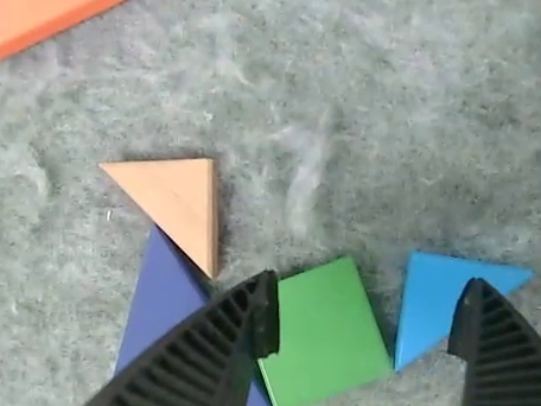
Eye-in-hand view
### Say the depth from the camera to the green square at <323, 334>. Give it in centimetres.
approx. 15.9 centimetres

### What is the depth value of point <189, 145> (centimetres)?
approx. 17.4 centimetres

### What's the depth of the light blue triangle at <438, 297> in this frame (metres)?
approx. 0.154 metres

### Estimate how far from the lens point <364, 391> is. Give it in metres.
approx. 0.164 metres

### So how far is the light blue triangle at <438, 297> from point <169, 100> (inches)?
approx. 4.1 inches

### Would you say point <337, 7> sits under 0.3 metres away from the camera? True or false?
true

